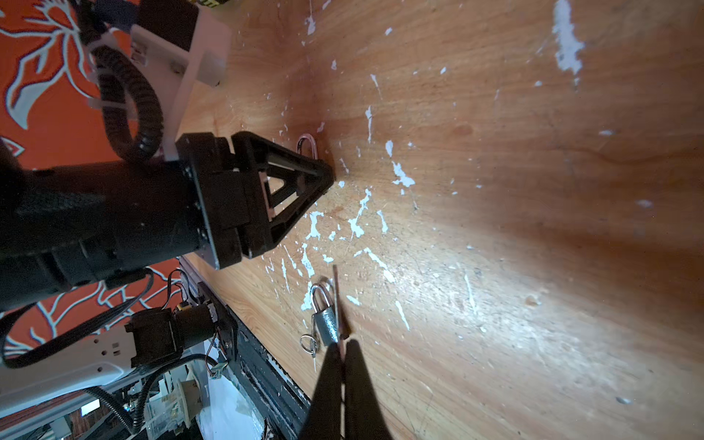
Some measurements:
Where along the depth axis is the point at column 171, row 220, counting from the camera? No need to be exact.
13cm.
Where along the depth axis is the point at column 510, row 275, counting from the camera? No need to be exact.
12cm.
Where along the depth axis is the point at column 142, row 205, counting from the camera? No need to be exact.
12cm.
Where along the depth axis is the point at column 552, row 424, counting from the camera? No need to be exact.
12cm.
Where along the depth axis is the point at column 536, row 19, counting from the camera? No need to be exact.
10cm.
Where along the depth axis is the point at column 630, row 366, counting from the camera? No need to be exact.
10cm.
